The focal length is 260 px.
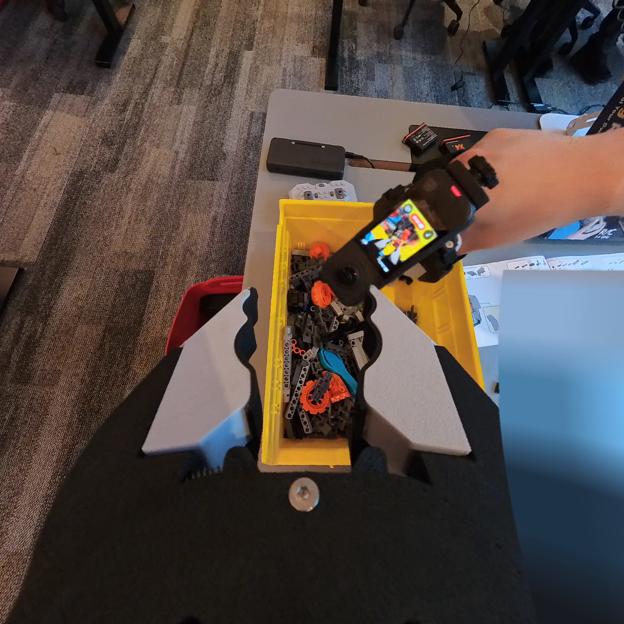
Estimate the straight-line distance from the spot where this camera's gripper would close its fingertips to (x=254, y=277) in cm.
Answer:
25.6

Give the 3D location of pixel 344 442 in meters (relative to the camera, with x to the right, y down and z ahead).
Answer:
(0.039, 0.155, 0.310)

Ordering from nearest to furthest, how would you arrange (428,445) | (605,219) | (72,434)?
(428,445) → (605,219) → (72,434)

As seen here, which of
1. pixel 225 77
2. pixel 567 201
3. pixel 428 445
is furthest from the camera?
pixel 225 77

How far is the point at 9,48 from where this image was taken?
1.489 metres

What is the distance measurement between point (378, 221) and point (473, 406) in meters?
0.149

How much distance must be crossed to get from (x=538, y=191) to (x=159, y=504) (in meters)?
0.261

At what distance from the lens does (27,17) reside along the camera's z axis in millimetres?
1574

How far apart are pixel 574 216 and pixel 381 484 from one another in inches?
9.54

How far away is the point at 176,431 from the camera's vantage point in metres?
0.065

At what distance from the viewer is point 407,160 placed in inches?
18.74

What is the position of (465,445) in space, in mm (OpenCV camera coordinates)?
(36, 32, 62)

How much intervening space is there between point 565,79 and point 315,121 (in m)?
2.314

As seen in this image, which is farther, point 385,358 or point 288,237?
point 288,237

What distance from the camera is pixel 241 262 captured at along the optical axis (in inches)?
46.33

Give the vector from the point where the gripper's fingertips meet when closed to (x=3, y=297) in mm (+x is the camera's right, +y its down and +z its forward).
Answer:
(-1222, -44, 885)

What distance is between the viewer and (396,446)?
2.54 inches

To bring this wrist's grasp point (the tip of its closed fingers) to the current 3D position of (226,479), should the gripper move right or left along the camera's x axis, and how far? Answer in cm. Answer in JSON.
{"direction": "left", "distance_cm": 1.6}

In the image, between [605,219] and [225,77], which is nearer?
[605,219]

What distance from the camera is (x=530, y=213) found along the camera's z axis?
0.633 ft

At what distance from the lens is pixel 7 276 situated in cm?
106.5

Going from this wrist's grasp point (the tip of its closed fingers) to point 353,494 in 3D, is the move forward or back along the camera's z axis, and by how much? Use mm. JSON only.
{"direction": "back", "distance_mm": 103}

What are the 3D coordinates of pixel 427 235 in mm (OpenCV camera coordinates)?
(79, -52, 179)

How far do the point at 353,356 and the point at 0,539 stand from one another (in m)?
1.337

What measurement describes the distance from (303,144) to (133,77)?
1772 mm

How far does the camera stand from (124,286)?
1110mm

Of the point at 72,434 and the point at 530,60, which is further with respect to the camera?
the point at 530,60
